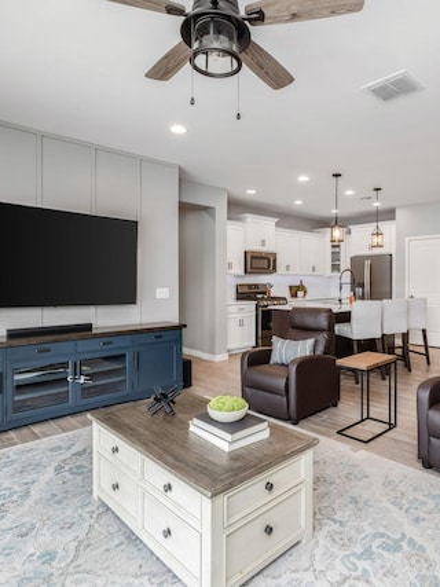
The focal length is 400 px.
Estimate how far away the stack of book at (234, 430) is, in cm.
196.0
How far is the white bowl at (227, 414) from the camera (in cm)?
200.0
